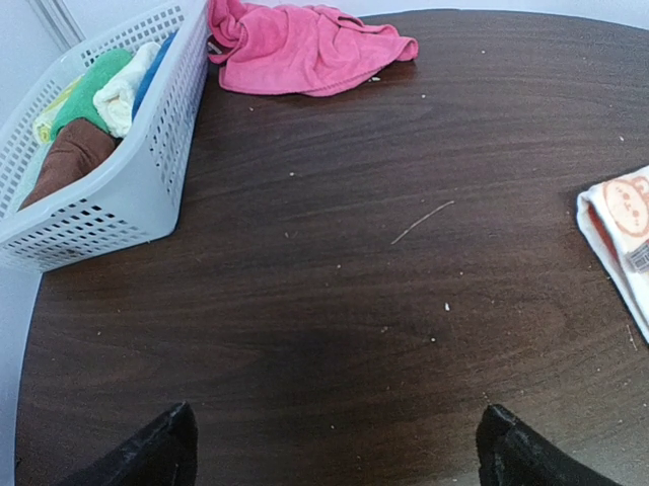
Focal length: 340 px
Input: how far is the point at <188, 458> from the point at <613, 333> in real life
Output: It comes to 9.2 inches.
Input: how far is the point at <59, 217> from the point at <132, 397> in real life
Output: It comes to 5.1 inches.
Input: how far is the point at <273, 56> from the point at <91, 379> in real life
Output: It comes to 14.5 inches.
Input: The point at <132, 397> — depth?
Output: Looks like 7.6 inches.
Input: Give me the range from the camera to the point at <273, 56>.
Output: Roughly 13.5 inches from the viewpoint.
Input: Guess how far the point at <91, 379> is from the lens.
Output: The depth is 8.0 inches.
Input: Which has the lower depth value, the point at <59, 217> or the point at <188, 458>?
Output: That's the point at <188, 458>.
